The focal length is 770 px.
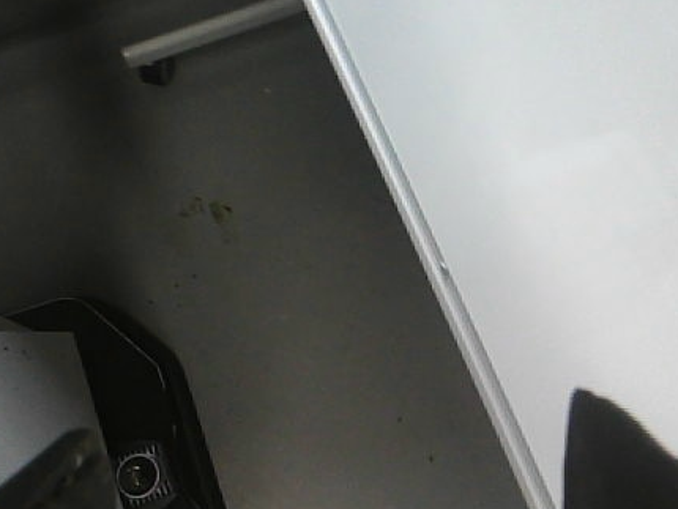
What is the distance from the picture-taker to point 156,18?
122.3cm

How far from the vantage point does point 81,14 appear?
1200mm

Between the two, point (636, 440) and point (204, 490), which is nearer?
point (636, 440)

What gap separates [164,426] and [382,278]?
1.230ft

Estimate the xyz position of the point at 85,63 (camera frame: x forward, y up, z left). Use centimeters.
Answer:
(120.8, 29.5, 39.1)

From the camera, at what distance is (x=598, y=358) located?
0.38 m

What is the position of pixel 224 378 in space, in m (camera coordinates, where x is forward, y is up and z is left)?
(1.084, -0.175, 0.160)

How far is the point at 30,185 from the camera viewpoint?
3.777 ft

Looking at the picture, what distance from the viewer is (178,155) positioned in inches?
46.48

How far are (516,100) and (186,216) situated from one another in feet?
2.69

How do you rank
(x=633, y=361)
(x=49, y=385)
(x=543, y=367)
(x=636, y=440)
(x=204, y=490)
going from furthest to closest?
(x=204, y=490), (x=49, y=385), (x=543, y=367), (x=633, y=361), (x=636, y=440)

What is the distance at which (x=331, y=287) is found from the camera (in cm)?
112.8

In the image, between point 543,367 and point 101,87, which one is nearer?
point 543,367

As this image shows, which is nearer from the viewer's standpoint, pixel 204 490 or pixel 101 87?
pixel 204 490

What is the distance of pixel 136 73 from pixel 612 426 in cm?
120.2

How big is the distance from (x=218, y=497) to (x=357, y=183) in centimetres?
49.3

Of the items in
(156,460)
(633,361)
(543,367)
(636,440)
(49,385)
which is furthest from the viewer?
(156,460)

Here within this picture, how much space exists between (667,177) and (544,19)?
0.321 feet

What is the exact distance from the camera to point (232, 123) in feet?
3.93

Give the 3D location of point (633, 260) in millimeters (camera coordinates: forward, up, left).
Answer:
(359, -3, -134)

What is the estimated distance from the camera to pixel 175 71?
121.7cm

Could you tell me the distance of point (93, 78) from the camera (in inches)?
47.37

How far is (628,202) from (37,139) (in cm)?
101.4
